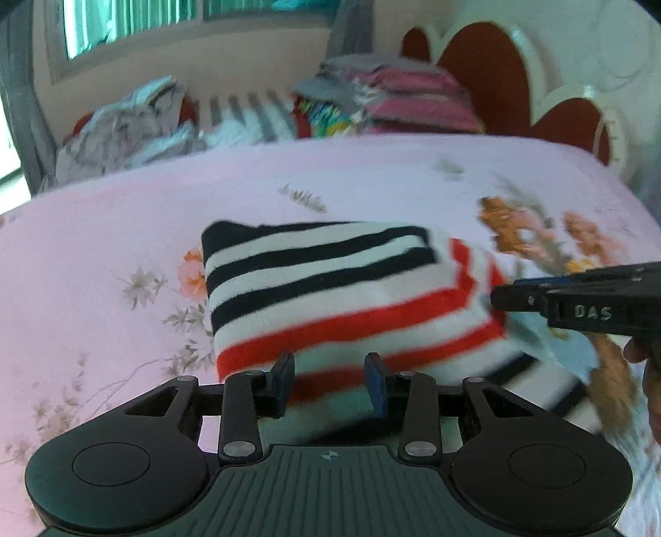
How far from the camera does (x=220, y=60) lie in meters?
1.199

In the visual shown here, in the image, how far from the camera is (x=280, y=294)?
0.196 m

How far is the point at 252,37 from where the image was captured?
116.8 centimetres

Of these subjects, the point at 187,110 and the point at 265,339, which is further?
the point at 187,110

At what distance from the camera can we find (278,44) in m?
1.241

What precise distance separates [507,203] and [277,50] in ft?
5.051

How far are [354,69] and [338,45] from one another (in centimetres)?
72.6

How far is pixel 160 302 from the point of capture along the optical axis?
0.756 ft

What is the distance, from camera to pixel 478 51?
930 mm

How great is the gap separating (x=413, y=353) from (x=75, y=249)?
35.1cm

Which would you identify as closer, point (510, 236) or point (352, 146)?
point (510, 236)

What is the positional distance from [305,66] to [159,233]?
1.596 meters

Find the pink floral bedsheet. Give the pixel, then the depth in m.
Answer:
(123, 215), 0.291 m

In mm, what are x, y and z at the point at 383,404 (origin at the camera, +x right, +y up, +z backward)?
(18, -43, -104)

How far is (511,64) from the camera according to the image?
0.818 m

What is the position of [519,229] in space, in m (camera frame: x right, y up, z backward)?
(0.237, 0.071, -0.337)

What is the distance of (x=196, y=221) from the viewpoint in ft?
0.958

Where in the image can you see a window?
[136,20]

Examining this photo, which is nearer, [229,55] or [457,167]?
[457,167]

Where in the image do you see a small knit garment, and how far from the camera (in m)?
(330, 298), 0.198 m
